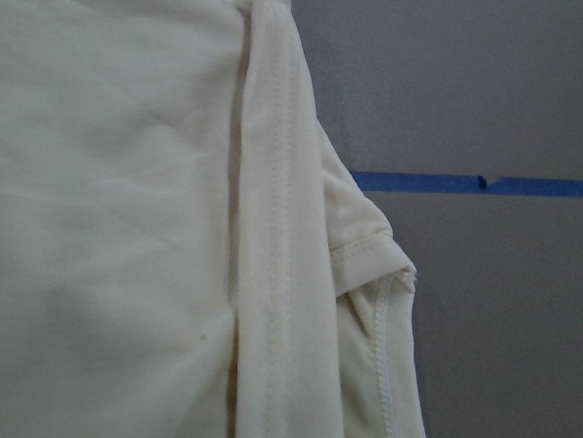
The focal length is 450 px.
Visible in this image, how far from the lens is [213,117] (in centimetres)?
20.5

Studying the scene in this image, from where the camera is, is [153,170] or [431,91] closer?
[153,170]

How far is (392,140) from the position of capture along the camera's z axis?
0.228m

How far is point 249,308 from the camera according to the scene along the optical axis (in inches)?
6.75

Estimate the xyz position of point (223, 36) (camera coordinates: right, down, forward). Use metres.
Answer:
(-0.033, -0.089, 0.220)

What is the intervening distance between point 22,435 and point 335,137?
0.173 m

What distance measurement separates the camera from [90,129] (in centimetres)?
19.0

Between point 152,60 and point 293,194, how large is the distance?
9.3 centimetres

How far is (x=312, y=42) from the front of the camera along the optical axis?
0.794 feet

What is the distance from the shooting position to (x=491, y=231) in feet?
0.721

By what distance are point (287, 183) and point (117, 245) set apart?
7.2 cm

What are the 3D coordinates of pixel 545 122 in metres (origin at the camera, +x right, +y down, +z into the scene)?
(0.141, -0.053, 0.252)

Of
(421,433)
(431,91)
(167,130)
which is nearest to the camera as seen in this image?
(421,433)

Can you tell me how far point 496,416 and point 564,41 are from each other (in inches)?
9.05

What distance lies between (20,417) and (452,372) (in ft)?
0.531

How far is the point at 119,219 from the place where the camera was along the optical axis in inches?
6.96

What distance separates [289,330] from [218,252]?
42 mm

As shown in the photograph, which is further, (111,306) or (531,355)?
(531,355)

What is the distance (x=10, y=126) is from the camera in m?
0.184

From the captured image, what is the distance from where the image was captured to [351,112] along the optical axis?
23.0 cm

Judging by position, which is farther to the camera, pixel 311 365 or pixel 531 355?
pixel 531 355

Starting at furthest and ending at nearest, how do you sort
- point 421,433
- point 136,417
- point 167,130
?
point 167,130 → point 421,433 → point 136,417

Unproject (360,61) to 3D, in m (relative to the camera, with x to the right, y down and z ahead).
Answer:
(0.037, -0.085, 0.244)
